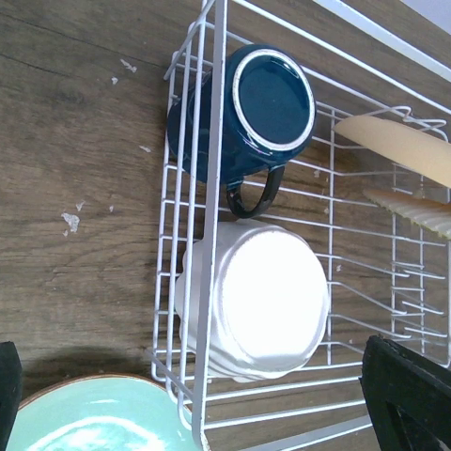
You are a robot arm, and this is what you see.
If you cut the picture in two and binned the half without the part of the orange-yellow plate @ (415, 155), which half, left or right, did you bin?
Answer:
Left.
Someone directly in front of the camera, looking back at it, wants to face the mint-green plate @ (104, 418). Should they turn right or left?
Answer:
Right.
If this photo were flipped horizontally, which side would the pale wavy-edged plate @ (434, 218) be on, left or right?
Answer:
Left.
